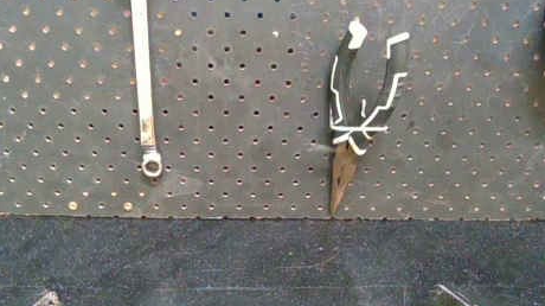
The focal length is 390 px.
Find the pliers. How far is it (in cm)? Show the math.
Position in the image: (356, 121)
Endpoints: (329, 111), (387, 128)
Apparent size = √((387 - 329)² + (128 - 111)²) = 60 px
Actual size ≈ 5.2 cm
Depth = focal length · actual size / apparent size = 390 · 5.2 / 60 = 33.8 cm
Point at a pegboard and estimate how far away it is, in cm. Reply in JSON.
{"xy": [2, 120], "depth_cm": 33.3}
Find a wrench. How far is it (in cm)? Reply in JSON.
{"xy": [147, 148], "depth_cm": 34.2}
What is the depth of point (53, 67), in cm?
31.5
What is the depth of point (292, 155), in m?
0.350
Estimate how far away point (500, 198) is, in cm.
36.9
